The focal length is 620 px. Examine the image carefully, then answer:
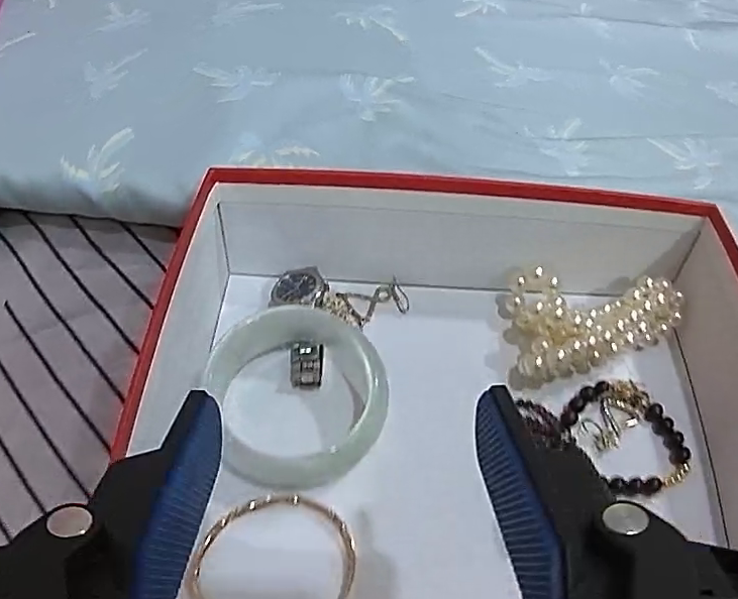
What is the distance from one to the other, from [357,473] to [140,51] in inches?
11.03

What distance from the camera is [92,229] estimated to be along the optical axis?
29.8 cm

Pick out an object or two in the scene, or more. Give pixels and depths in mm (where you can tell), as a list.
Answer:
- pale blue quilt (445, 17): 396 mm
- pearl string (587, 330)
- striped lilac sheet (62, 289): 273 mm
- watch (304, 289): 264 mm

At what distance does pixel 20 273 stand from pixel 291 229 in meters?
0.142

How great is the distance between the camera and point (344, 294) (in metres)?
0.285

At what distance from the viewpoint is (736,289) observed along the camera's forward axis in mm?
230

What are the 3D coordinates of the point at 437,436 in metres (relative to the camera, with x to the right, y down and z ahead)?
(0.028, 0.055, 0.244)

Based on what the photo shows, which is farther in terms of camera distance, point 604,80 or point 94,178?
point 604,80

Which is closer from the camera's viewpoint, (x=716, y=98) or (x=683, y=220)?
(x=683, y=220)

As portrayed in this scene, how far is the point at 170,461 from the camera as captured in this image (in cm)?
9.4

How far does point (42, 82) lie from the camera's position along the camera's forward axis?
1.053 feet

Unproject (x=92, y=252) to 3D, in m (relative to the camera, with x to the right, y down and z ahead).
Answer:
(-0.138, -0.022, 0.289)

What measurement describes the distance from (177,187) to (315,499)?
0.155 metres

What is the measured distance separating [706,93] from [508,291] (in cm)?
22.8

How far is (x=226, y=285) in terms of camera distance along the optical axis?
282 mm

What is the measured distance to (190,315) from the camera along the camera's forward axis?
0.231m

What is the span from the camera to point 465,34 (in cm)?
38.3

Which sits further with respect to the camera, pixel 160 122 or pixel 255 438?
pixel 160 122
